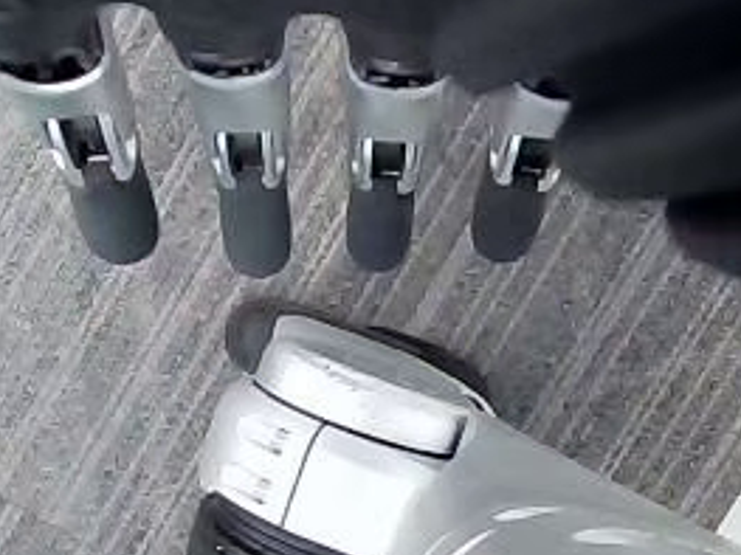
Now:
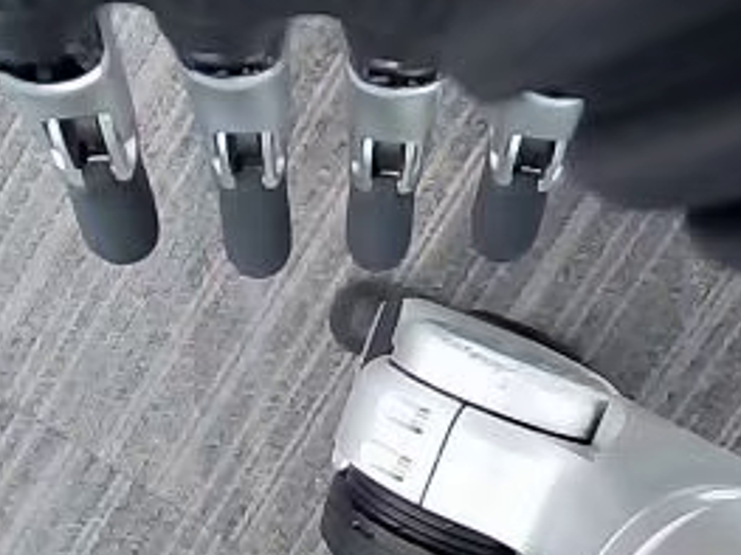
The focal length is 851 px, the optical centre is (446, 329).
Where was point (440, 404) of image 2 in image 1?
[300, 424]
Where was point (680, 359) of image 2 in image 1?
[573, 369]
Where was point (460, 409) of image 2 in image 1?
[320, 429]
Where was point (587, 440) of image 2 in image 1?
[448, 457]
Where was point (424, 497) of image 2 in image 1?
[285, 519]
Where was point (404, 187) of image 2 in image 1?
on the gripper
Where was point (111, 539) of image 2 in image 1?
out of view
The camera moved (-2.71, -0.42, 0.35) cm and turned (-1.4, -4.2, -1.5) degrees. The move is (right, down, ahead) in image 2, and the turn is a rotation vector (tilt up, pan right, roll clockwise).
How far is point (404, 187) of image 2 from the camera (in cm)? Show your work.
Match in image 1: it moves with the camera, so can't triangulate
Depth by eye ≈ 19.4 cm
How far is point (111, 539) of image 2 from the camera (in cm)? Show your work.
Match in image 1: out of view, so can't triangulate
Depth by eye ≈ 61.3 cm
